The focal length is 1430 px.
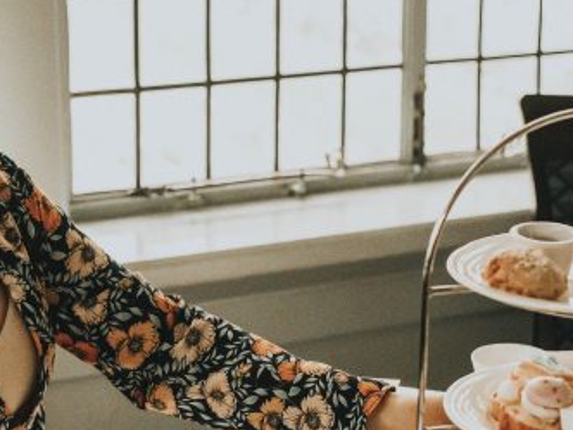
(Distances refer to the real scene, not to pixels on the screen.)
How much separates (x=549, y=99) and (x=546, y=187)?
17cm

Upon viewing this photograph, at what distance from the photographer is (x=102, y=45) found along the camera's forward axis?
2.80 metres

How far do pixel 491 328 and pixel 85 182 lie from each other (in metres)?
0.96

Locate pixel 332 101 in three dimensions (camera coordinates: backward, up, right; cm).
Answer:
(-310, 24, 10)

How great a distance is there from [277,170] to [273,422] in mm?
1288

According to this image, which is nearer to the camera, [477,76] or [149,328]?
[149,328]

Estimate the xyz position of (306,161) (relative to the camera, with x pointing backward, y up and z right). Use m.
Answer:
(-3.10, 0.11, 0.04)

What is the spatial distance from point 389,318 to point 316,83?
0.52 meters

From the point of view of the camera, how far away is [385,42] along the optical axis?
3.13 m

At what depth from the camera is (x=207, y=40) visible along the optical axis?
292 cm

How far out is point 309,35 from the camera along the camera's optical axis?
3035 millimetres

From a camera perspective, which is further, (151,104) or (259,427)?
(151,104)

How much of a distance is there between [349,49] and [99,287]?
1.27 m

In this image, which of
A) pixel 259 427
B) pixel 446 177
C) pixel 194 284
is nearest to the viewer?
pixel 259 427

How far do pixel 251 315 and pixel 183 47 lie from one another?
563 mm

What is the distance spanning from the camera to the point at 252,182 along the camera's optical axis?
3.03 meters

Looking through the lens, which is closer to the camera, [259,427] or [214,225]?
[259,427]

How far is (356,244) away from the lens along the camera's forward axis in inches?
112

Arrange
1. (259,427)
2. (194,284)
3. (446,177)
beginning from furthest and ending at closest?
1. (446,177)
2. (194,284)
3. (259,427)

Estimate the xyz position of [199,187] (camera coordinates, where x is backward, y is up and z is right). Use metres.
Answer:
(-2.96, 0.06, -0.18)

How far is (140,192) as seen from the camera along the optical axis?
9.50 feet

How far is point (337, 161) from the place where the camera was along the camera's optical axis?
10.2 feet

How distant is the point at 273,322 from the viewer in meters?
2.82
